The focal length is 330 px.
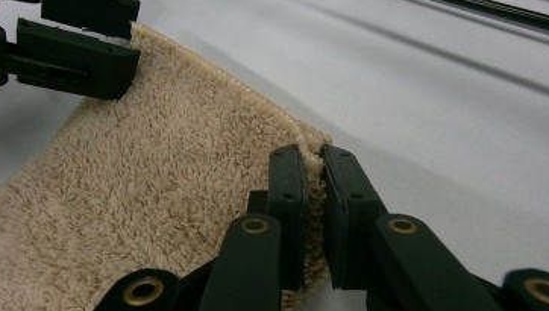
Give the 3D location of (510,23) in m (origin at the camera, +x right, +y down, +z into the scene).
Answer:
(0.090, -0.050, 0.122)

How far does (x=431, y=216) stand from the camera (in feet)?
0.336

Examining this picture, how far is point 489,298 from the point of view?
0.156 feet

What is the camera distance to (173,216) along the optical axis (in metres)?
0.101

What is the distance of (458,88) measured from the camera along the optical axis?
117 millimetres

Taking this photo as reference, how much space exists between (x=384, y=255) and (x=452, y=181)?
0.058 meters

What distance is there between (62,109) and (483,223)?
0.647 ft

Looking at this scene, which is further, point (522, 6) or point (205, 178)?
point (522, 6)

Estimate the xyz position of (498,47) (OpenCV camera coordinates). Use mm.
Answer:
(83, -40, 119)

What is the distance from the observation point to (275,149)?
0.094m

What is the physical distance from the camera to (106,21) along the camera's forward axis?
6.58 inches

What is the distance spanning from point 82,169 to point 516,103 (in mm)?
158

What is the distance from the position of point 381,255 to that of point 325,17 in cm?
12.0

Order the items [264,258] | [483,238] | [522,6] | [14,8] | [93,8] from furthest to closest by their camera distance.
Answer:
1. [14,8]
2. [93,8]
3. [522,6]
4. [483,238]
5. [264,258]

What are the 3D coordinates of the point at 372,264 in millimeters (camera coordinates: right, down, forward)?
(21, 24, 71)

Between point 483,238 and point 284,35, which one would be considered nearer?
point 483,238

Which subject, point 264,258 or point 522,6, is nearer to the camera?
point 264,258

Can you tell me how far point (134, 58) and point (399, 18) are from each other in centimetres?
10.9

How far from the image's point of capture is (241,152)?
10.3 cm

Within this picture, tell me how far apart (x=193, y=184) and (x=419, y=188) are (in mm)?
73

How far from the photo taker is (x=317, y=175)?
0.091 m

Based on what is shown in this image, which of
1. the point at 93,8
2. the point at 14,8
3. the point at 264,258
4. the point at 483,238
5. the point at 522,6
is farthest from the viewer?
the point at 14,8

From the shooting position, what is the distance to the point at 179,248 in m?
0.096
